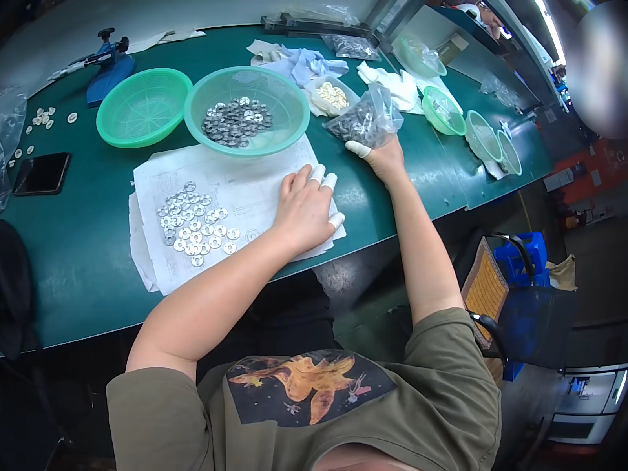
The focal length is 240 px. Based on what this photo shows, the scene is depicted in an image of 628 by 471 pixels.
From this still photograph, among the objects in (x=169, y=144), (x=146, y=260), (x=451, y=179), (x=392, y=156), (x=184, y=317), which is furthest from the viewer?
(x=451, y=179)

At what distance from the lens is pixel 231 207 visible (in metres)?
0.330

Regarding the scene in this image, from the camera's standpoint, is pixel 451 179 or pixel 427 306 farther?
pixel 451 179

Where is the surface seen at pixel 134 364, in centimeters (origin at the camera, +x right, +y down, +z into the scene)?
(-19.1, 14.0, 17.9)

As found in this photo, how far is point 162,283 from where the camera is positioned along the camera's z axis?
27.2cm

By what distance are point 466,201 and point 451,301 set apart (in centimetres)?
33.2

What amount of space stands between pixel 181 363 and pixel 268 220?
0.226 m

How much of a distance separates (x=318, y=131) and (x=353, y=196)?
0.459ft

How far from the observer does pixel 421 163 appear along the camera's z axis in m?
0.494

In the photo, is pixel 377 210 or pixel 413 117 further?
pixel 413 117

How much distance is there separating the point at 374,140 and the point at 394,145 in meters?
0.037

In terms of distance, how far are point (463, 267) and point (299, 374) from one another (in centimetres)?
92.7

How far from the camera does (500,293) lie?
0.982 m

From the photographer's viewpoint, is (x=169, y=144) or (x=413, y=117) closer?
(x=169, y=144)

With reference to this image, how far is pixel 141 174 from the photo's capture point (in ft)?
0.938

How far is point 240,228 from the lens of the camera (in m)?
0.327

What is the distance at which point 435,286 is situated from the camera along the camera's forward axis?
0.333 meters

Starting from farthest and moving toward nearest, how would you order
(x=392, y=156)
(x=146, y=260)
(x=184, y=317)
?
1. (x=392, y=156)
2. (x=146, y=260)
3. (x=184, y=317)

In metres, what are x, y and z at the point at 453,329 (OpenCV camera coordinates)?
(0.189, 0.124, 0.269)

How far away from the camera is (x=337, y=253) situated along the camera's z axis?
37.4 centimetres

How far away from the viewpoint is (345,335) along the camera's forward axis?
44.23 inches

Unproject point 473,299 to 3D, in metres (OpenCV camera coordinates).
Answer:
(0.719, 0.277, 0.886)

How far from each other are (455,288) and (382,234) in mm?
157
